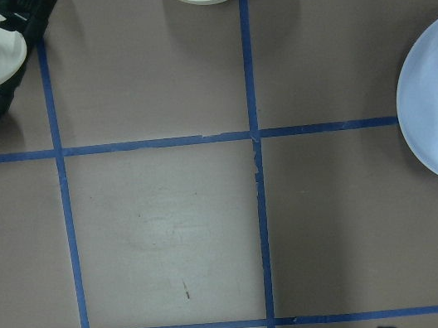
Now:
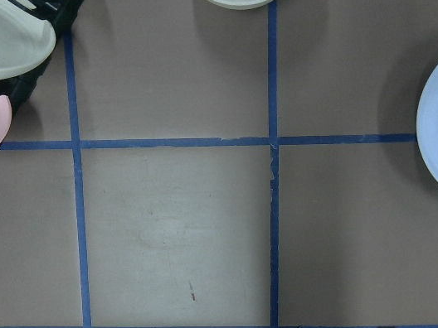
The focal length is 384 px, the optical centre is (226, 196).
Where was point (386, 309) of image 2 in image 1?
[382, 294]
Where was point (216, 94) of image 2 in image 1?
[193, 91]
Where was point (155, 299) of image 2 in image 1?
[150, 300]
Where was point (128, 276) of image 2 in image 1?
[122, 279]
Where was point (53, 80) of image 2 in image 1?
[30, 90]
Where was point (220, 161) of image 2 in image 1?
[203, 159]
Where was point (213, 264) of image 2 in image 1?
[205, 262]
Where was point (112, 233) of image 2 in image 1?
[102, 239]
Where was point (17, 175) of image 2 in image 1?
[3, 187]
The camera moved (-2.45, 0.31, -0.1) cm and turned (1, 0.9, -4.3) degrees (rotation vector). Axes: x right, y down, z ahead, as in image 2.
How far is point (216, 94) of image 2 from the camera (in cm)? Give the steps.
Same point in image 1: (193, 91)
Lens distortion: small
Corrected for the turn = (193, 91) rotated by (-1, -0.9, 4.3) degrees = (195, 96)
Shift in x = 195 - 216 = -21 px
Pixels from centre = 195 - 226 = -31 px
Depth = (focal length · move right - pixels from centre · move ahead) / shift = (384 · (-2.45) - (-31) · (-0.1)) / (-21) = (-940.8 - 3.1) / (-21) = -943.9 / (-21) = 44.9 cm
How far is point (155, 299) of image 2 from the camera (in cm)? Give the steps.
Same point in image 1: (150, 300)
Lens distortion: small
Corrected for the turn = (150, 300) rotated by (-1, -0.9, 4.3) degrees = (135, 301)
Shift in x = 135 - 155 = -20 px
Pixels from centre = 135 - 226 = -91 px
Depth = (focal length · move right - pixels from centre · move ahead) / shift = (384 · (-2.45) - (-91) · (-0.1)) / (-20) = (-940.8 - 9.1) / (-20) = -949.9 / (-20) = 47.5 cm
